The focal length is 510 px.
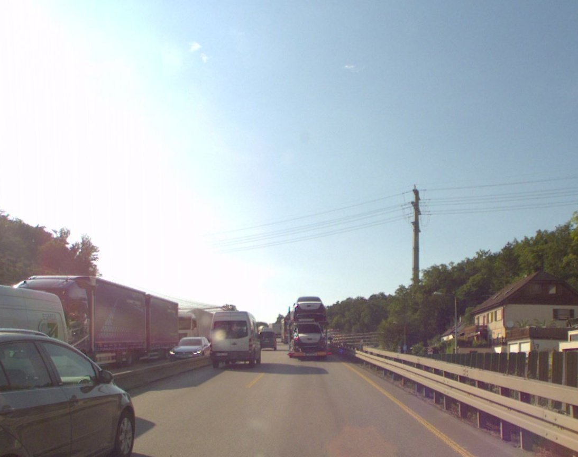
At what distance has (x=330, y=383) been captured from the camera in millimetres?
15260

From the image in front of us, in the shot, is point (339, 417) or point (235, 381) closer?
point (339, 417)

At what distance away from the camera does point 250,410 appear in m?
9.86

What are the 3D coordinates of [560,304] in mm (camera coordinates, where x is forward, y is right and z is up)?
(56153, 30402, -8354)

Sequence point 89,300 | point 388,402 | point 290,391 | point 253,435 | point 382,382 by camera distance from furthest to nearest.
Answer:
1. point 89,300
2. point 382,382
3. point 290,391
4. point 388,402
5. point 253,435

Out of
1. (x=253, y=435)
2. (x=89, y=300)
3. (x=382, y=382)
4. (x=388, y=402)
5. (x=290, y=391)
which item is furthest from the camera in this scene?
(x=89, y=300)

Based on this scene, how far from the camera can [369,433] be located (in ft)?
23.8

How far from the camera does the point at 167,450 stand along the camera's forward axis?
6.47 metres

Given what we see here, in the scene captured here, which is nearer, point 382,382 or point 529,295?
point 382,382

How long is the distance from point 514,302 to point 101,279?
48.2 m

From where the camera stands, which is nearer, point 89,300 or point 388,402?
point 388,402

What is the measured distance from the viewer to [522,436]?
6214 mm

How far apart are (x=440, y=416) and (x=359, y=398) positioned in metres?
2.90

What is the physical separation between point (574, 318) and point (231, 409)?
1953 inches

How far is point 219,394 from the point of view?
12640 millimetres

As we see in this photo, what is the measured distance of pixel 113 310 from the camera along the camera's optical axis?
23537mm

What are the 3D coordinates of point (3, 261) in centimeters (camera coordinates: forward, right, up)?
(2681, -1464, -173)

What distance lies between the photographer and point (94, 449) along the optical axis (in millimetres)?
5109

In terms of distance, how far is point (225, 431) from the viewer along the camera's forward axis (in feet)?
25.2

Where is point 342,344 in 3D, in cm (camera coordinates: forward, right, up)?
(3664, 395, -835)

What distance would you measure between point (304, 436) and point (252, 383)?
27.7 ft

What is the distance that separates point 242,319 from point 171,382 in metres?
6.52

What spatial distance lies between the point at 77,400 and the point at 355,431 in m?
4.22
